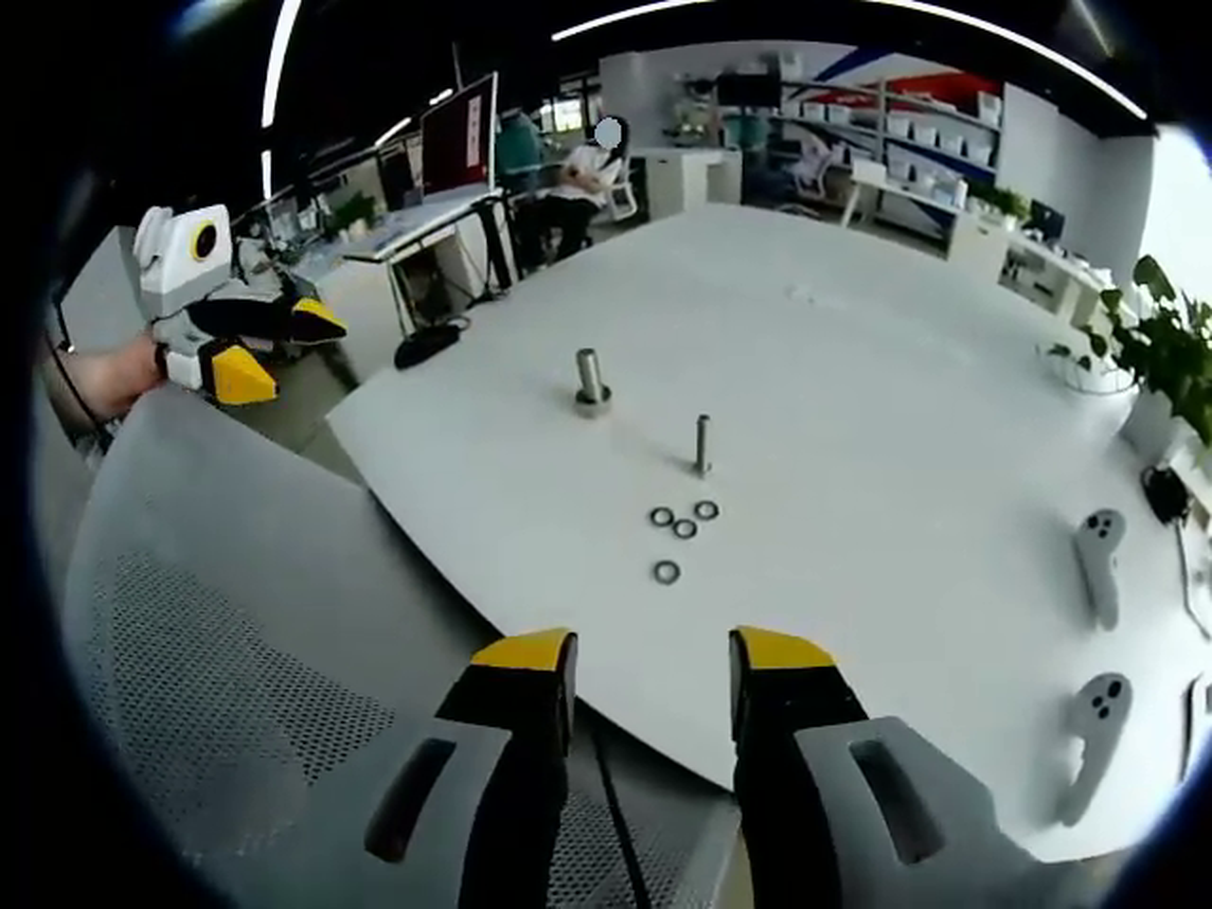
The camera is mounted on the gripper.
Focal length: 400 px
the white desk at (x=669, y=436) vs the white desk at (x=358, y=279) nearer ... The white desk at (x=669, y=436).
